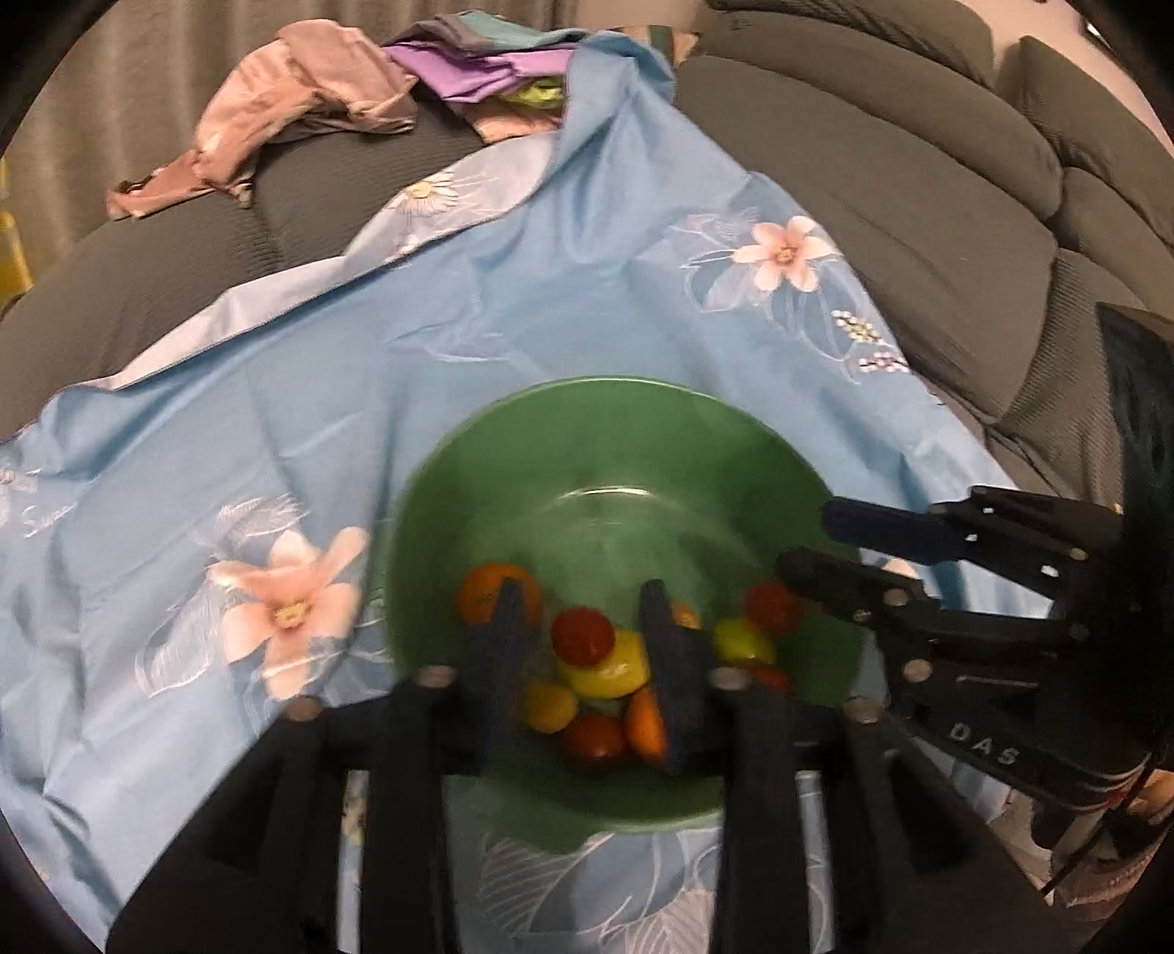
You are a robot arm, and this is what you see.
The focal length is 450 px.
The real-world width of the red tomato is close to 1.1 inches.
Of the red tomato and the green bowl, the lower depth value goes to the red tomato.
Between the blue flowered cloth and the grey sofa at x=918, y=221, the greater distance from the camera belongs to the grey sofa.
